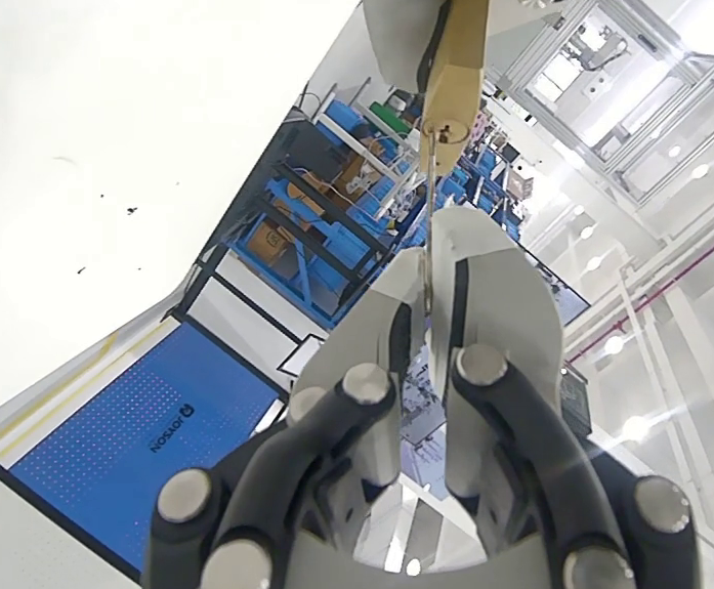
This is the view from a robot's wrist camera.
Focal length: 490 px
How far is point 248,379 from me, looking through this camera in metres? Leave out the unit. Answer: 3.36
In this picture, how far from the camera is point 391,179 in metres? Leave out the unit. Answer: 2.78
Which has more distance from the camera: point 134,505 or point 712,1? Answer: point 712,1
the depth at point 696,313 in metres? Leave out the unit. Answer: 4.82
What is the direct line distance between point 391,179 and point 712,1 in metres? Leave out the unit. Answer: 5.10
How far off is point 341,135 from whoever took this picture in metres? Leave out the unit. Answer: 2.67
